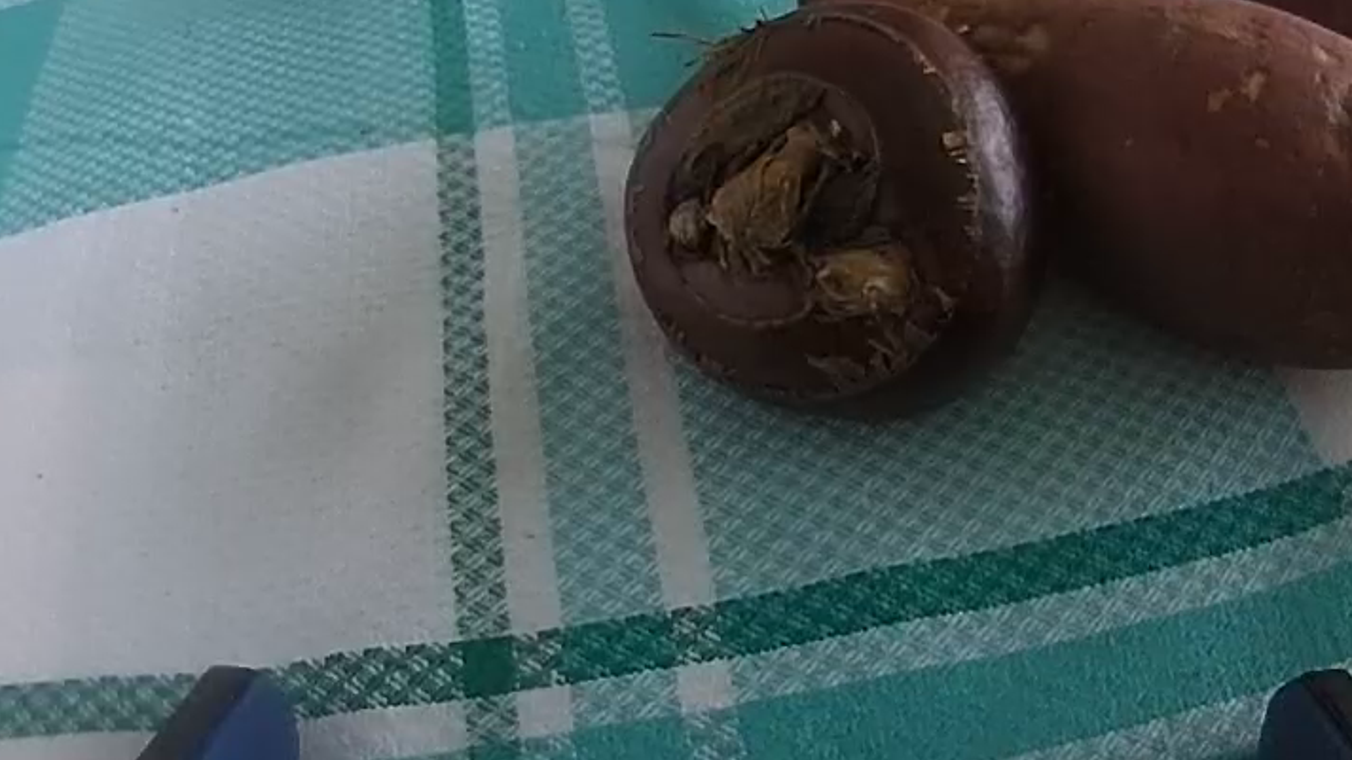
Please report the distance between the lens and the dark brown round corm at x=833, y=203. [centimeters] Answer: Depth: 11.6 centimeters.
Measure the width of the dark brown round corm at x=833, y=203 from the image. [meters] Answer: Roughly 0.044 meters.
